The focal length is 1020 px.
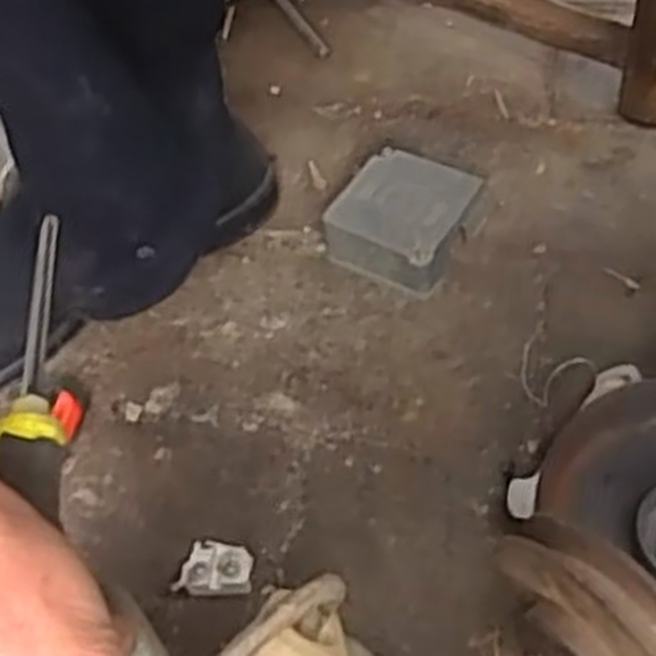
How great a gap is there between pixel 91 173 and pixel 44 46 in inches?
2.72

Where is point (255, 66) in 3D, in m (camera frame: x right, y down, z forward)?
(-0.052, -0.192, 0.741)

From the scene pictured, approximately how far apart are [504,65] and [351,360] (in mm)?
273

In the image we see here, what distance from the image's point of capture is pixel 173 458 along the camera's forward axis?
557 millimetres

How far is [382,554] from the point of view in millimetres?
504

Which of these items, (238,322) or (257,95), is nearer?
(238,322)

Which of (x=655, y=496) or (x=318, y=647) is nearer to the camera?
(x=318, y=647)

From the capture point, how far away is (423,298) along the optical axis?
23.50 inches

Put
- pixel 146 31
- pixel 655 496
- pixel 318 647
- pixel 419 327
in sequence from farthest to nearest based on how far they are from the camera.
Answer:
pixel 419 327 > pixel 655 496 > pixel 146 31 > pixel 318 647

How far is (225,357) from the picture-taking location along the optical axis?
59.0 centimetres

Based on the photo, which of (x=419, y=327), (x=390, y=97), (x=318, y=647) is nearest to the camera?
(x=318, y=647)

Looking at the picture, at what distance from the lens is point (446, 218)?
0.582 m

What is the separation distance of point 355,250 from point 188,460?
0.497 ft

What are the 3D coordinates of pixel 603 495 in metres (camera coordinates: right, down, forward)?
(0.137, 0.082, 0.508)

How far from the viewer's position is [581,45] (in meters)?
0.681

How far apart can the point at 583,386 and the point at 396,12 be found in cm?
36.7

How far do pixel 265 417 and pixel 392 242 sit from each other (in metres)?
0.120

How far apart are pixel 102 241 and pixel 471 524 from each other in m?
0.224

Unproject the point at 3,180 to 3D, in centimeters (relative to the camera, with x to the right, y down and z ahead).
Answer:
(-20.5, -9.5, 66.0)

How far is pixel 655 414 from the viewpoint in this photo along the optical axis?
0.522 meters

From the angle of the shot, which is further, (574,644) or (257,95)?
(257,95)

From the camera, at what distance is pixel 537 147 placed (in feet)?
2.175

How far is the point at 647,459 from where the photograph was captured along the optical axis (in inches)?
20.20
